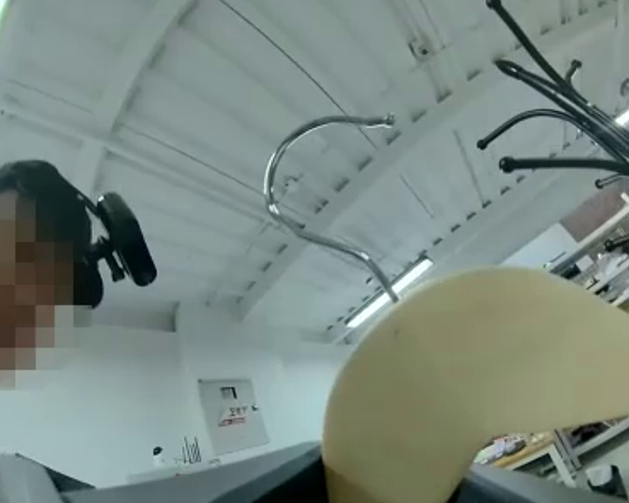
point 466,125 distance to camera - 1.71 m
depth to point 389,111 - 1.56 m
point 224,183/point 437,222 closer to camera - Point 224,183
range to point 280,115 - 1.45 m
